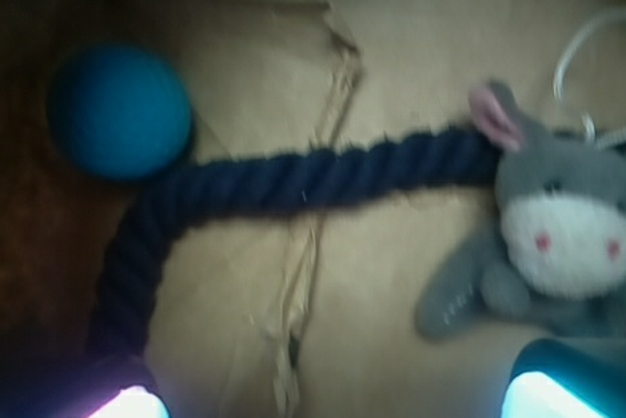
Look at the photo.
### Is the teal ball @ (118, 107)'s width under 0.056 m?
yes

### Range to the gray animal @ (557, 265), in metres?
0.099

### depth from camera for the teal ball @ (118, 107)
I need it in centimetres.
11.9

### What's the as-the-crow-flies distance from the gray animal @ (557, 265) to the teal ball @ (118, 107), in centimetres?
11.9

